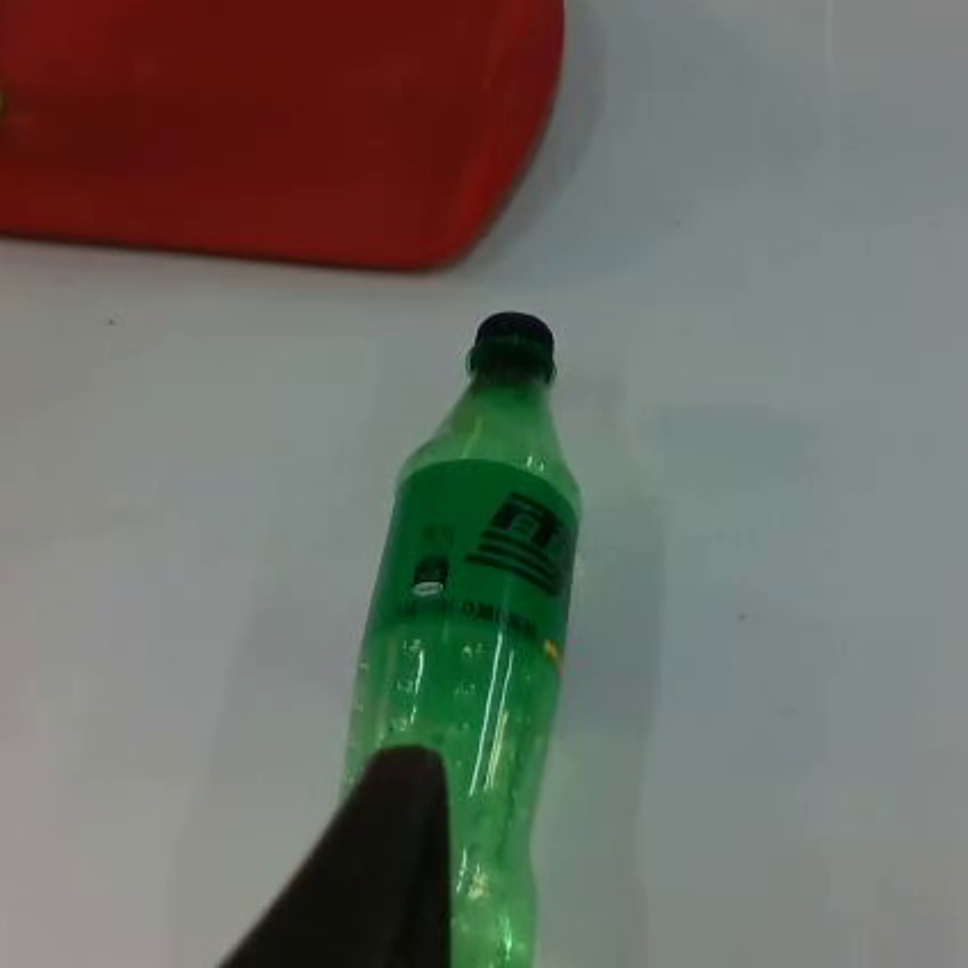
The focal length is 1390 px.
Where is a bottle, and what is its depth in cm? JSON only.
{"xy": [457, 681], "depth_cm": 38.0}
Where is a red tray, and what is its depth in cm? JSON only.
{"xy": [286, 83], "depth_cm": 65.0}
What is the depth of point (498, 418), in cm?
46.0
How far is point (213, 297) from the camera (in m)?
0.562
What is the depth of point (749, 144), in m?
0.622
